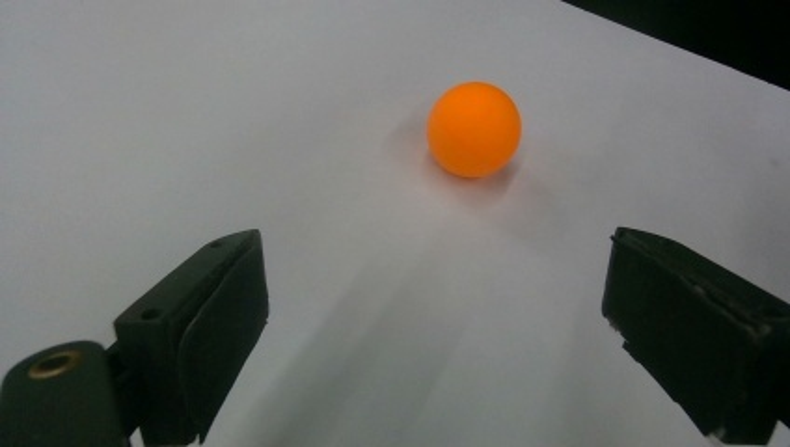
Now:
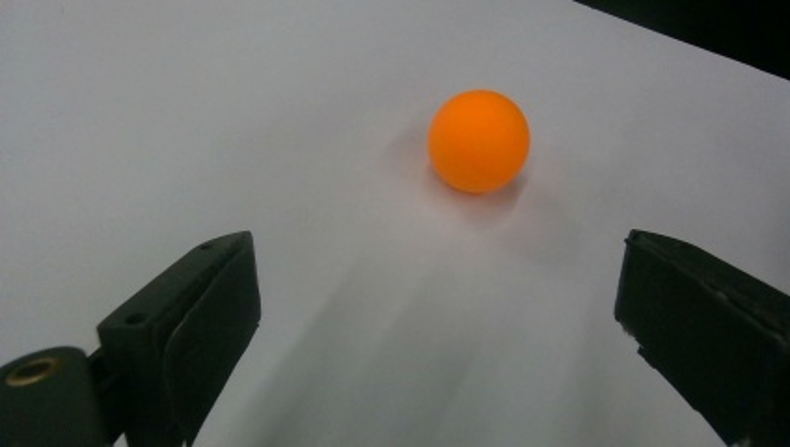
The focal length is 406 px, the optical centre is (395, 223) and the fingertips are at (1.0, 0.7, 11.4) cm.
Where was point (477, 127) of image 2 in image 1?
[473, 115]
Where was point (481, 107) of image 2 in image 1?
[477, 97]
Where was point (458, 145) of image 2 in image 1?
[455, 132]
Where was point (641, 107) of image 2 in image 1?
[628, 103]
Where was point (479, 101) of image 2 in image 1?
[475, 92]
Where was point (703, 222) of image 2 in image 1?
[682, 212]
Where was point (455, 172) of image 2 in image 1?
[452, 158]
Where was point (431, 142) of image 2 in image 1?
[429, 130]
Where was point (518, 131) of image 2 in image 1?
[511, 120]
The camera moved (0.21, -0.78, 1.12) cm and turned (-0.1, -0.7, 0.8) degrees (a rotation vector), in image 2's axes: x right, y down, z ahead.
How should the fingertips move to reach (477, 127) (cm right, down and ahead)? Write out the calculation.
Same point in image 1: (473, 115)
Lens distortion: small
With the camera's turn undone = (473, 115) rotated by (0.1, 0.7, -0.8) degrees = (477, 113)
Parallax in y = 113 - 127 = -14 px
Pixels from centre = 113 - 223 = -110 px
Depth = (focal length * move down - pixels from centre * move ahead) / parallax = (406 * (-0.78) - (-110) * 1.12) / (-14) = (-316.68 - (-123.2)) / (-14) = -193.48 / (-14) = 13.8 cm
Right of the camera = (x - centre x) * depth / focal length = (477 - 395) * 13.8 / 406 = 2.8 cm
Down from the camera = (y - centre y) * depth / focal length = (127 - 223) * 13.8 / 406 = -3.3 cm
From the fingertips = (right, down, depth) - fingertips = (2.8, -3.3, 13.8) - (1.0, 0.7, 11.4) = (1.8, -4.0, 2.4) cm
Between the fingers? no
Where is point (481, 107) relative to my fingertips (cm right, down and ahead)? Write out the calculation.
Same point in image 1: (477, 97)
Lens distortion: small
With the camera's turn undone = (477, 97) rotated by (0.1, 0.7, -0.8) degrees = (480, 95)
Parallax in y = 95 - 107 = -12 px
Pixels from centre = 95 - 223 = -128 px
Depth = (focal length * move down - pixels from centre * move ahead) / parallax = (406 * (-0.78) - (-128) * 1.12) / (-12) = (-316.68 - (-143.36)) / (-12) = -173.32 / (-12) = 14.4 cm
Right of the camera = (x - centre x) * depth / focal length = (481 - 395) * 14.4 / 406 = 3.1 cm
Down from the camera = (y - centre y) * depth / focal length = (107 - 223) * 14.4 / 406 = -4.1 cm
From the fingertips = (right, down, depth) - fingertips = (3.1, -4.1, 14.4) - (1.0, 0.7, 11.4) = (2.1, -4.8, 3.0) cm
Between the fingers? no
